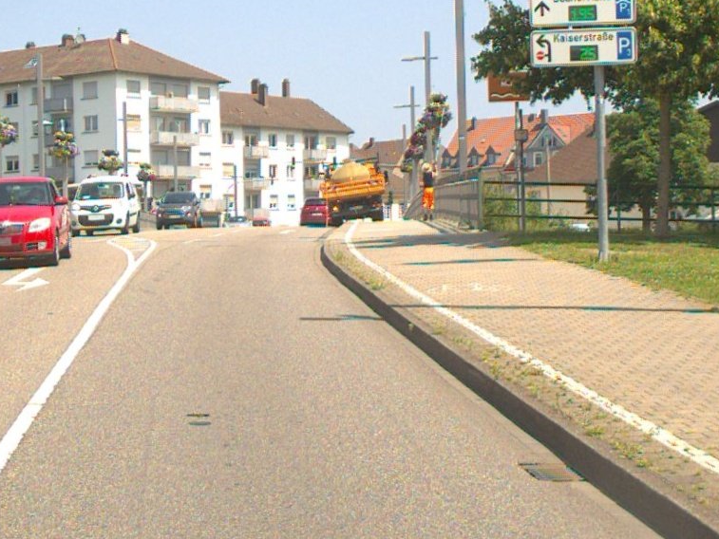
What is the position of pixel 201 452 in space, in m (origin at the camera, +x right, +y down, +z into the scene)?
(-0.91, 1.00, 8.82)

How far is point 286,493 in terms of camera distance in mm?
7797

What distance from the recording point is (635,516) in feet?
24.6

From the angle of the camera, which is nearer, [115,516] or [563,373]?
[115,516]

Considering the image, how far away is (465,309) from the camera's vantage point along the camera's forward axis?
1620 centimetres

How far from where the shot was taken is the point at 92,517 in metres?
7.17

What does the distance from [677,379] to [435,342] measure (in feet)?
11.9

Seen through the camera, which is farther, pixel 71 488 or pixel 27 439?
pixel 27 439

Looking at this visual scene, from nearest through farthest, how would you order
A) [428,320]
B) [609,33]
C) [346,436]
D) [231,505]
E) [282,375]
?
1. [231,505]
2. [346,436]
3. [282,375]
4. [428,320]
5. [609,33]

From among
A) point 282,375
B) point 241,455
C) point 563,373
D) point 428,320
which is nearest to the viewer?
point 241,455

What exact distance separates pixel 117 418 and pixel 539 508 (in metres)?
3.52

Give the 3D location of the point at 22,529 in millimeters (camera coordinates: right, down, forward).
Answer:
(-1519, 1118, 6865)

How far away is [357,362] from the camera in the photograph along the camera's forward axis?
13438 millimetres

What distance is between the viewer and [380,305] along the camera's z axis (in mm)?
18050

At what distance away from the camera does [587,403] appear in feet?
32.9

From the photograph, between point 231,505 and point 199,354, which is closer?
point 231,505

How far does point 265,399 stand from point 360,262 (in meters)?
13.6

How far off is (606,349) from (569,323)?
7.03 ft

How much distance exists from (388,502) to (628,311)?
814 centimetres

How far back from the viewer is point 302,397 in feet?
36.3

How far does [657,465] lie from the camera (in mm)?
8006

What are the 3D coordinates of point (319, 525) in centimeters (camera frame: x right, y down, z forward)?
(-19, 111, 709)

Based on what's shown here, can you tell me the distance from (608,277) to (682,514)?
12212mm
